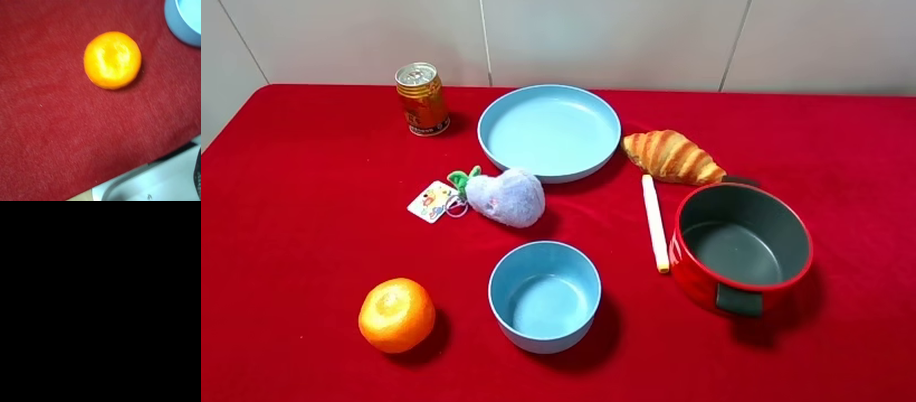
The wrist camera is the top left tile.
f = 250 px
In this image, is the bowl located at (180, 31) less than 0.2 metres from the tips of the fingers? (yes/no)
no
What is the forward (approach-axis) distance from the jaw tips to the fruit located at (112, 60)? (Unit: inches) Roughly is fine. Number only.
8
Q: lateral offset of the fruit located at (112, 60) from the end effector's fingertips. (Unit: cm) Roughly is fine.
4 to the right
